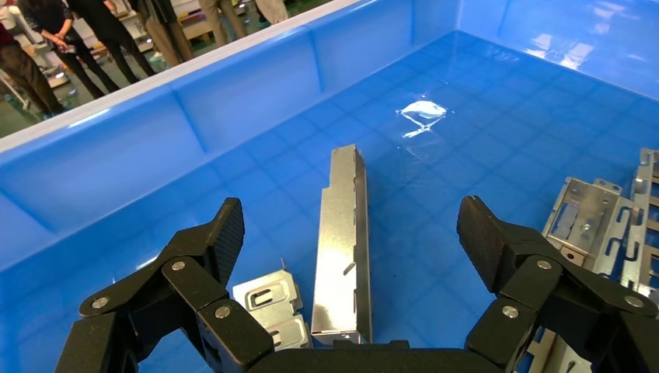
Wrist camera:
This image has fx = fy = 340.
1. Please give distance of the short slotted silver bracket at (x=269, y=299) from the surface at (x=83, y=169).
0.175 m
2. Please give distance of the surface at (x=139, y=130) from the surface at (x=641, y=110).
0.402 m
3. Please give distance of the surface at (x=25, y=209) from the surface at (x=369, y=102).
0.288 m
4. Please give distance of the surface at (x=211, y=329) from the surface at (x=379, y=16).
0.326 m
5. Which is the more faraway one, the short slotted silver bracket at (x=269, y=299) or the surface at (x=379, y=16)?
the surface at (x=379, y=16)
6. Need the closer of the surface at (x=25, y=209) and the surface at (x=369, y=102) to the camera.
the surface at (x=25, y=209)
